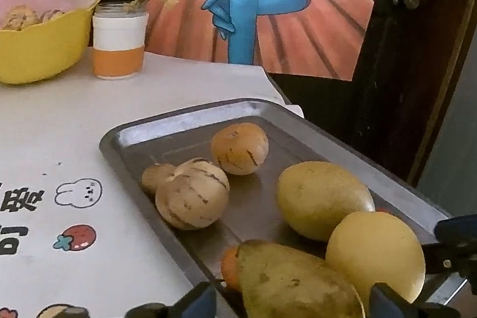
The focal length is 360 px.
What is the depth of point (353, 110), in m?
1.05
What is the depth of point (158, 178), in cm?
25.3
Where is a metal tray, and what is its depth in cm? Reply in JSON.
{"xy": [177, 137], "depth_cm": 34.5}
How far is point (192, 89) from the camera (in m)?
0.47
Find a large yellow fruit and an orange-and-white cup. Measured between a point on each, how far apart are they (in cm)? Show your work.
Large yellow fruit: pixel (317, 194), depth ≈ 23.0 cm
Orange-and-white cup: pixel (120, 25), depth ≈ 41.0 cm
Gap across the image ≈ 34.4 cm
Depth gap = 41.0 - 23.0 = 18.0 cm
Distance = √(gap across the image² + depth gap²) = √(34.4² + 18.0²) = 38.8 cm
